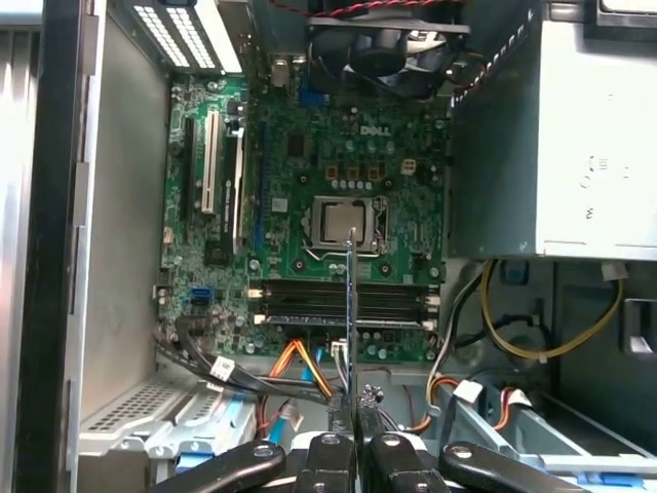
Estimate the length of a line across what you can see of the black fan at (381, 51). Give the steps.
Physical span ≈ 9.3 cm
Endpoints: (307, 46), (455, 56)
Span in the image = √((455 − 307)² + (56 − 46)²) = 148 px
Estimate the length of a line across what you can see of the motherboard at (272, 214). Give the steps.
Physical span ≈ 24.3 cm
Endpoints: (164, 209), (441, 223)
Span in the image = √((441 − 164)² + (223 − 209)²) = 277 px
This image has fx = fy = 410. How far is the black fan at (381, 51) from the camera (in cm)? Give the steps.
Depth = focal length × physical span / span in the image = 410 × 9.3 / 148 = 25.8 cm
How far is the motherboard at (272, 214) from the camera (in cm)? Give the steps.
Depth = focal length × physical span / span in the image = 410 × 24.3 / 277 = 36.0 cm
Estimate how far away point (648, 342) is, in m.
0.219
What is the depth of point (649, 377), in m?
0.251
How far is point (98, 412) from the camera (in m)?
0.263
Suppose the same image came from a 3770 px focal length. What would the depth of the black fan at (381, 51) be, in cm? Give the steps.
Depth = focal length × physical span / span in the image = 3770 × 9.3 / 148 = 236.9 cm
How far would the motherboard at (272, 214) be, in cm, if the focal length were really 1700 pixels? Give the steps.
Depth = focal length × physical span / span in the image = 1700 × 24.3 / 277 = 149.1 cm
